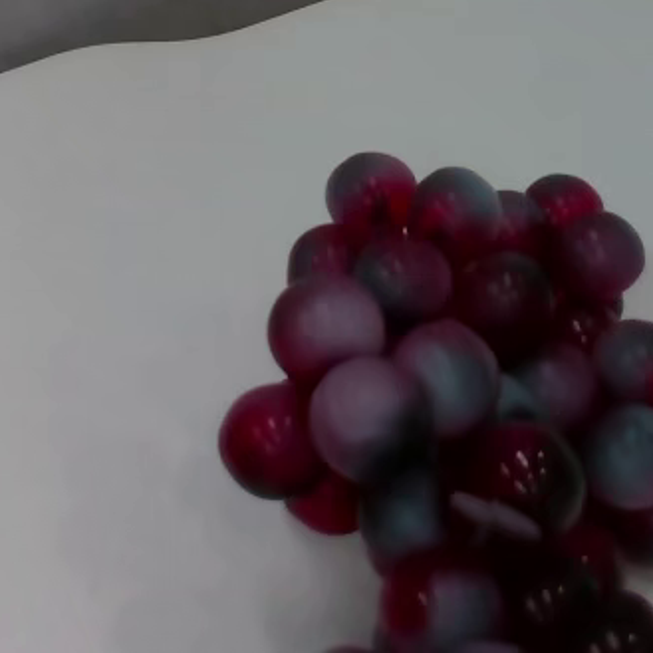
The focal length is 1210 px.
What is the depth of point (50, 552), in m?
0.26
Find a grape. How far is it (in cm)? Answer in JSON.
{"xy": [270, 459], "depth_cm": 20.7}
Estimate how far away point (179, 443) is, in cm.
27.2
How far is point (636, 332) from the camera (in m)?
0.23
